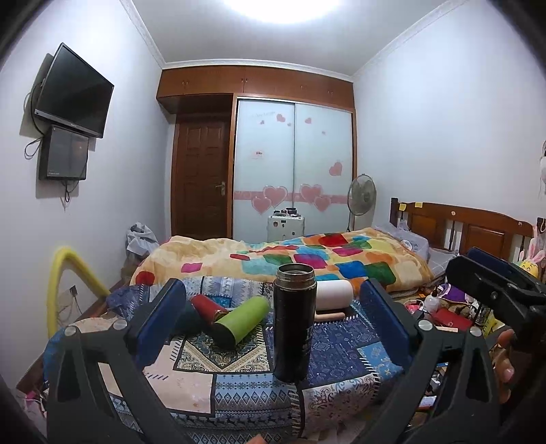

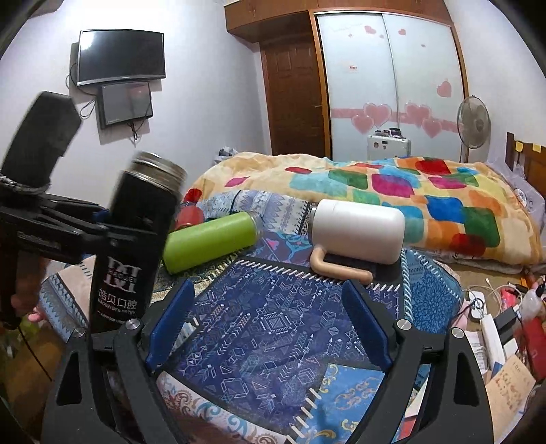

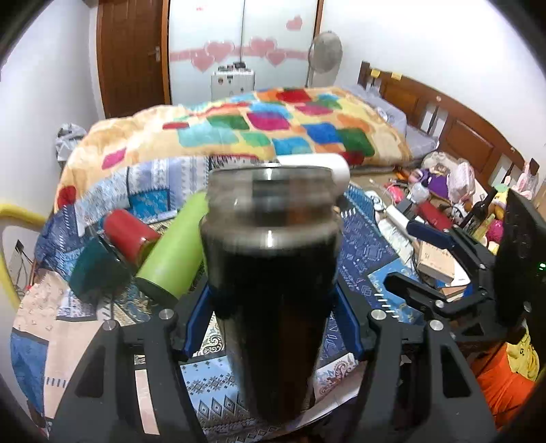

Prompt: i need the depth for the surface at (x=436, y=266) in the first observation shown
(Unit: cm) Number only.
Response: 101.1

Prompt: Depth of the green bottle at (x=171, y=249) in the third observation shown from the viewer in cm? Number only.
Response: 22.3

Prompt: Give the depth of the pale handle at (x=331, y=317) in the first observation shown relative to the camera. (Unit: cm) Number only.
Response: 48.3

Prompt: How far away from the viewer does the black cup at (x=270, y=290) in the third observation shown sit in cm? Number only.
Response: 8.1

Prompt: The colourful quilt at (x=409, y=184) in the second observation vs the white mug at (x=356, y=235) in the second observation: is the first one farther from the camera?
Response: Yes.

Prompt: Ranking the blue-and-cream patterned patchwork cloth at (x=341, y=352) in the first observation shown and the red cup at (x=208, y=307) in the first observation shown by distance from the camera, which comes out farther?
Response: red cup

